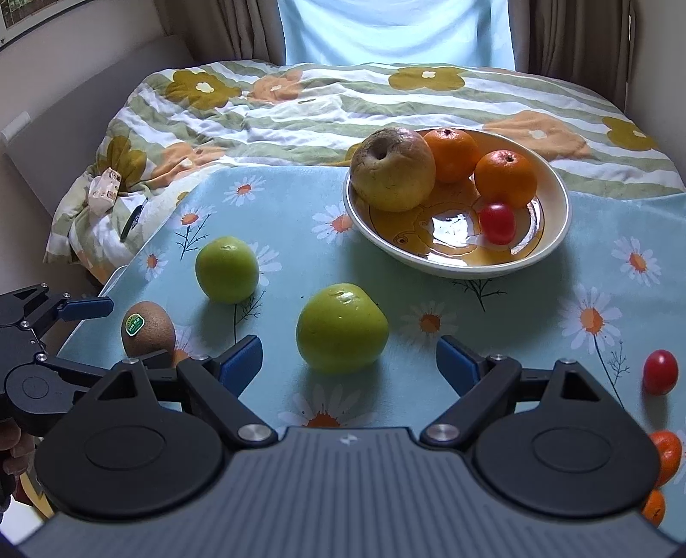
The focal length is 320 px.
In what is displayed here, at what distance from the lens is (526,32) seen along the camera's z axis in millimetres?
927

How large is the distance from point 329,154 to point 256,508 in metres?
0.765

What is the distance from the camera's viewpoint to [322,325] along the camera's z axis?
179 millimetres

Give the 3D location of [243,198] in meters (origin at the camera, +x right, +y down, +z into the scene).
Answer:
(-0.119, -0.076, 0.351)

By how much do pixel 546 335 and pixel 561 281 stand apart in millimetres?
53

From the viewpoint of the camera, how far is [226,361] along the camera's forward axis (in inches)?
3.89

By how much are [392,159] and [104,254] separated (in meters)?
0.846

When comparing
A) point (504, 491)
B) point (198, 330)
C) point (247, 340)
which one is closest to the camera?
point (504, 491)

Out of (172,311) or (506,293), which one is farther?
(172,311)

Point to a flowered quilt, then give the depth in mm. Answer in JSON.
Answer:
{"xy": [322, 107], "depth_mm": 904}

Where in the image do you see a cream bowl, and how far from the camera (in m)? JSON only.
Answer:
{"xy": [553, 241], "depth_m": 0.197}

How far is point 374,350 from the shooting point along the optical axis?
0.593 feet

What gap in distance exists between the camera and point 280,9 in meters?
1.220

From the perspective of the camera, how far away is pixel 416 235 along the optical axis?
261 mm

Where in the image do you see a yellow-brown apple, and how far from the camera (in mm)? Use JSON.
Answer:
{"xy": [392, 168], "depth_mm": 231}

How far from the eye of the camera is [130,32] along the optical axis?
963 mm

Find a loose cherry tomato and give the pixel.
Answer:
(660, 372)

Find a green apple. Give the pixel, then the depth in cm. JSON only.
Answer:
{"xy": [342, 327], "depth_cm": 17.6}

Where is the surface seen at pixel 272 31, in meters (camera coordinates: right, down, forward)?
(-0.373, -1.168, 1.265)

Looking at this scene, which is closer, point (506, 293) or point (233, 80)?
point (506, 293)

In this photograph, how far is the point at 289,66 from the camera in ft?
4.080

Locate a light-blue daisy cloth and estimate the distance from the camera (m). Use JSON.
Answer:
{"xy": [600, 275], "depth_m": 0.206}

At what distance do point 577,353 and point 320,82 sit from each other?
44.88 inches
